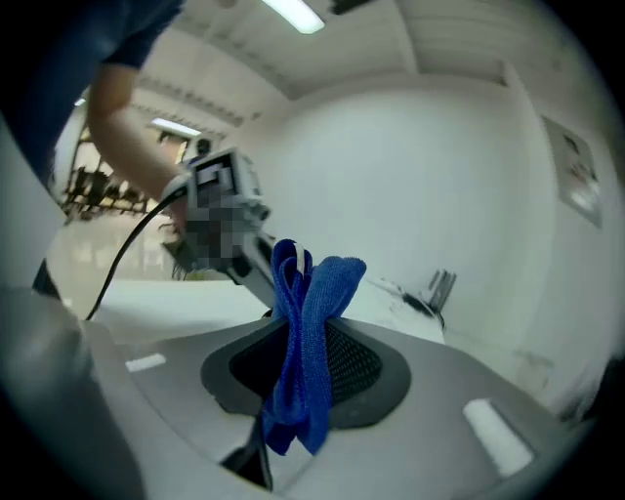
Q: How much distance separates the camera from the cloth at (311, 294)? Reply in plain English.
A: Relative to the camera, the cloth at (311, 294) sits at a depth of 10.4 cm.
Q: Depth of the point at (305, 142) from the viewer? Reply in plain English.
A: Relative to the camera, the point at (305, 142) sits at a depth of 141.3 cm.
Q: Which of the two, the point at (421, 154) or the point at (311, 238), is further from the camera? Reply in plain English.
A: Of the pair the point at (421, 154) and the point at (311, 238), the one farther out is the point at (311, 238).
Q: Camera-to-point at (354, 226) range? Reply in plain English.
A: The point at (354, 226) lies at roughly 107.0 cm from the camera.
